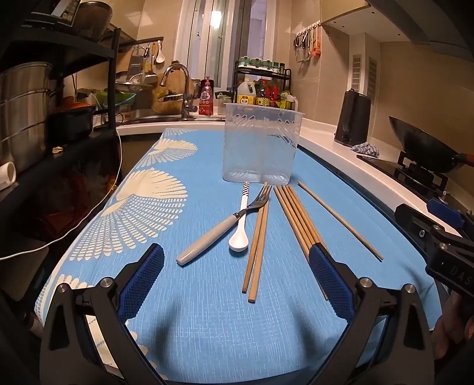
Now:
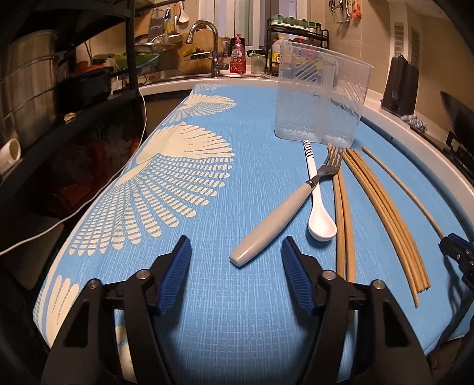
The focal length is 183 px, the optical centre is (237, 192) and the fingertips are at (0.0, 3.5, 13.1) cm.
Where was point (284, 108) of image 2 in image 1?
[229, 155]
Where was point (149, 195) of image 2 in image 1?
[127, 223]
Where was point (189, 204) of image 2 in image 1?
[154, 229]
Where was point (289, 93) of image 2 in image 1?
[232, 144]
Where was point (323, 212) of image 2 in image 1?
[242, 233]
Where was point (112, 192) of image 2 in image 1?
[100, 220]
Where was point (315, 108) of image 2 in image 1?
[255, 153]
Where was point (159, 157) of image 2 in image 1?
[134, 197]
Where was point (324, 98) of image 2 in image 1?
[261, 145]
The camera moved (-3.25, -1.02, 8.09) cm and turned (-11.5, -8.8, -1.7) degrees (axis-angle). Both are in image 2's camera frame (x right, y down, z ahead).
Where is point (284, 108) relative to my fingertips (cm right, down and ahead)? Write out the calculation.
In image 1: (229, 155)
Lens distortion: too large to triangulate
Estimated depth ≈ 24.9 cm
Right of the camera ≈ 7.2 cm
Down from the camera ≈ -12.7 cm
From the fingertips = (right, down, depth) - fingertips = (7.2, -12.7, 24.9) - (0.0, 3.5, 13.1) = (7.2, -16.2, 11.8) cm
Would the fingertips close on that exact spot? no
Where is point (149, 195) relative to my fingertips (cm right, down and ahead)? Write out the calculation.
In image 1: (127, 223)
Lens distortion: too large to triangulate
Estimated depth ≈ 16.3 cm
Right of the camera ≈ -8.5 cm
Down from the camera ≈ 0.3 cm
From the fingertips = (right, down, depth) - fingertips = (-8.5, 0.3, 16.3) - (0.0, 3.5, 13.1) = (-8.5, -3.2, 3.2) cm
Would the fingertips close on that exact spot? no
